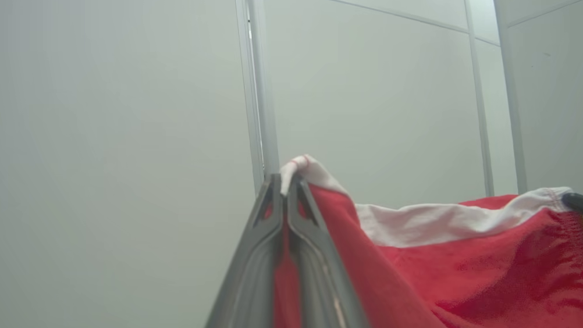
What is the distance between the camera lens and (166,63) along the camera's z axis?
557 millimetres

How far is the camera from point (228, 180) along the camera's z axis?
0.601 meters

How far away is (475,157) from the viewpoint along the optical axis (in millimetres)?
974

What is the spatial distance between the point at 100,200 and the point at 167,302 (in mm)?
226

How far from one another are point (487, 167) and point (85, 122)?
115.3cm

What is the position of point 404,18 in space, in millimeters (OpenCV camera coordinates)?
(341, -441, 858)

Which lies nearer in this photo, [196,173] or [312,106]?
[196,173]

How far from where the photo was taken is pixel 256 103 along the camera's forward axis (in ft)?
2.086

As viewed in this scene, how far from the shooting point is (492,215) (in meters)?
0.222

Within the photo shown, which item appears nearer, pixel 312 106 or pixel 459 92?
pixel 312 106

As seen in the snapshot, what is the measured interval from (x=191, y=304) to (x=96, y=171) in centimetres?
30.8

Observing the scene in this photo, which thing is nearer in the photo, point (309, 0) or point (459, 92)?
point (309, 0)

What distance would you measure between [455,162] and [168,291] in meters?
0.897

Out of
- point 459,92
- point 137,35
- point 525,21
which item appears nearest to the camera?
point 137,35

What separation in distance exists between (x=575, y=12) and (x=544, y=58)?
0.123m

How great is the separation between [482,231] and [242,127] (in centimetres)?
49.4

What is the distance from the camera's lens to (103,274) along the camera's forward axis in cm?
49.3

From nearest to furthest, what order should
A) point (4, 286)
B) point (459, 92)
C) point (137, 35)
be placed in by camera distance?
1. point (4, 286)
2. point (137, 35)
3. point (459, 92)

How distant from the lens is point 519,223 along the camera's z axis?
21.7 cm

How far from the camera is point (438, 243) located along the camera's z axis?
8.55 inches

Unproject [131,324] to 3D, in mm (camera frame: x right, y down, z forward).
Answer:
(-291, 292, 509)

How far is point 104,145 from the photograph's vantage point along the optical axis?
0.505m

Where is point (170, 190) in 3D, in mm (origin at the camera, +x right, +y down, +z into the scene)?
(-233, 51, 550)
